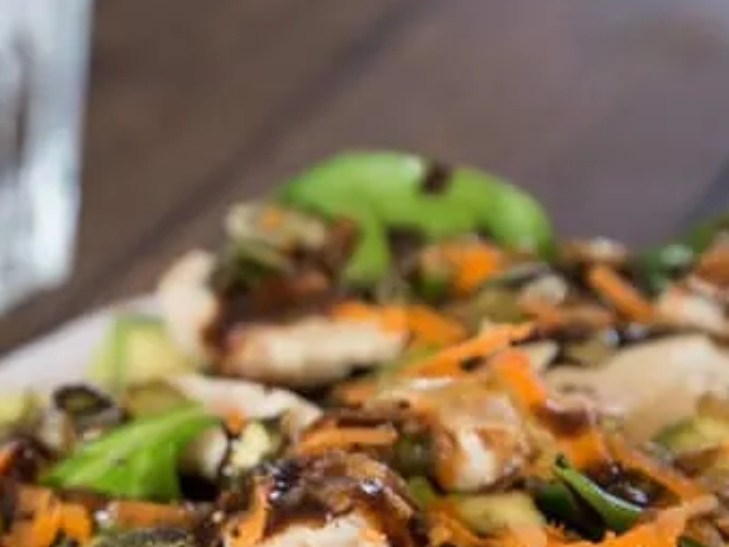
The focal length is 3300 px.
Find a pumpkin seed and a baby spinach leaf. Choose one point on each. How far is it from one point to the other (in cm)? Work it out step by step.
Pumpkin seed: pixel (138, 545), depth ≈ 40.4 cm
Baby spinach leaf: pixel (414, 204), depth ≈ 51.6 cm
Offset across the image ≈ 7.0 cm
Depth offset = 51.6 - 40.4 = 11.2 cm
Straight-line distance = sqrt(offset across the image^2 + depth offset^2) = sqrt(7.0^2 + 11.2^2) = 13.2 cm
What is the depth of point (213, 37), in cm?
67.5
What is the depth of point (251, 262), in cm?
49.4
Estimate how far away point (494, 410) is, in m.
0.412
